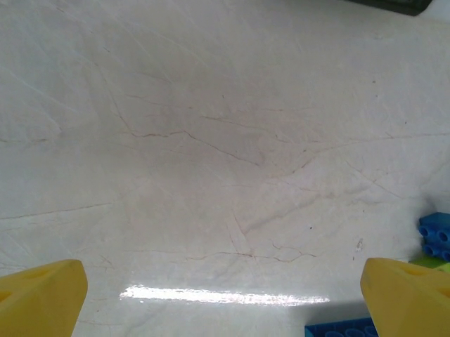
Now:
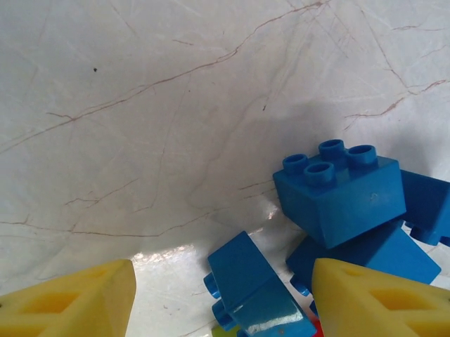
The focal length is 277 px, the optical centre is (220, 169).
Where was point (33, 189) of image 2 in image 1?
[369, 159]
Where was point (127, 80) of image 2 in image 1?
[414, 130]
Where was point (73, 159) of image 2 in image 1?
[386, 152]
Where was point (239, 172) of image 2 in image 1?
[443, 183]
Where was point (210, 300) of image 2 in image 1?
[413, 244]
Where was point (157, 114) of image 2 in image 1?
[420, 146]
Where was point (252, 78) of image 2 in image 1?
out of view
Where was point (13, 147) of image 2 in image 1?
[370, 140]
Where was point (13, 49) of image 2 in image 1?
[384, 107]
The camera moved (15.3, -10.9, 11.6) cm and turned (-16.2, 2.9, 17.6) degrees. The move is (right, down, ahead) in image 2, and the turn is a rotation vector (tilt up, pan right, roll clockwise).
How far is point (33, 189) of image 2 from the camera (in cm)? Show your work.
In image 1: (369, 159)
Lens distortion: small
Corrected for the turn = (369, 159) rotated by (16.2, -2.9, -17.6) degrees = (339, 34)
Disparity in x = 339 − 33 = 306 px
Pixels from centre = 339 − 220 = 119 px
Depth = (focal length × move right − pixels from centre × move ahead) ÷ disparity = (277 × 15.3 − 119 × 11.6) ÷ 306 = (4238.1 − 1380.4) ÷ 306 = 2857.7 ÷ 306 = 9.3 cm
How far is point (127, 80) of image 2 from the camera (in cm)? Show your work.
In image 1: (414, 130)
Lens distortion: small
Corrected for the turn = (414, 130) rotated by (16.2, -2.9, -17.6) degrees = (380, -14)
Disparity in x = 380 − 127 = 253 px
Pixels from centre = 380 − 220 = 160 px
Depth = (focal length × move right − pixels from centre × move ahead) ÷ disparity = (277 × 15.3 − 160 × 11.6) ÷ 253 = (4238.1 − 1856) ÷ 253 = 2382.1 ÷ 253 = 9.4 cm
